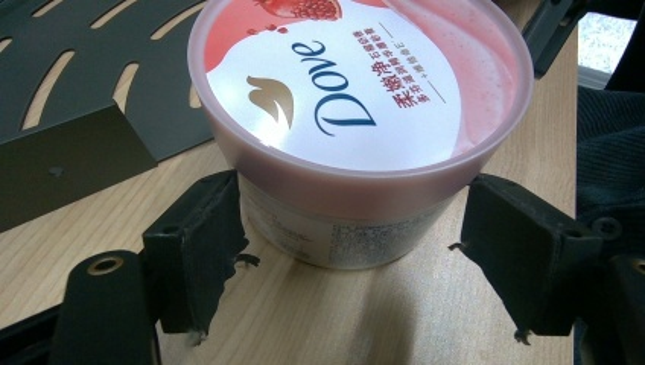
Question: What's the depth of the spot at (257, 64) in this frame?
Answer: roughly 8.0 cm

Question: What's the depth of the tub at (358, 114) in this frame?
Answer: roughly 7.3 cm

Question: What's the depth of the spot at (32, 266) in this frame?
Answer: roughly 12.8 cm

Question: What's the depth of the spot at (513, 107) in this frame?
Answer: roughly 7.5 cm

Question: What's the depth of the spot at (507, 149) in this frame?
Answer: roughly 16.4 cm

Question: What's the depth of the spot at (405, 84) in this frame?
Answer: roughly 7.7 cm

